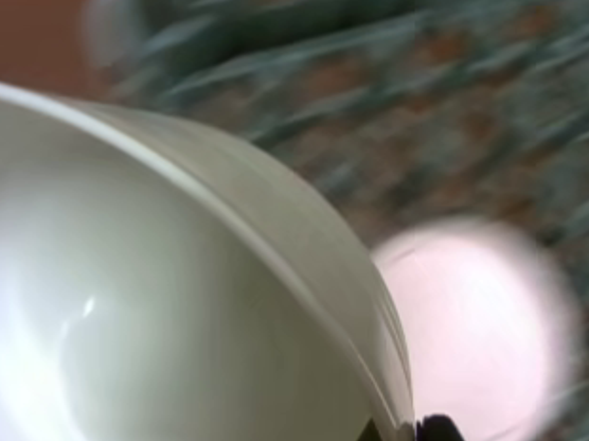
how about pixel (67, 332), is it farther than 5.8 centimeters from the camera yes
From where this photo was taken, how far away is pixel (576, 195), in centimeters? 32.8 centimeters
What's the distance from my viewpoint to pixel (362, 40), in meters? 0.346 meters
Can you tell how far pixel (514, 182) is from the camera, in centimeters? 33.0 centimeters
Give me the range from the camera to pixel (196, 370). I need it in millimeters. 127 millimeters
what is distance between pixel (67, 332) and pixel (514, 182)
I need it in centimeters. 26.3 centimeters
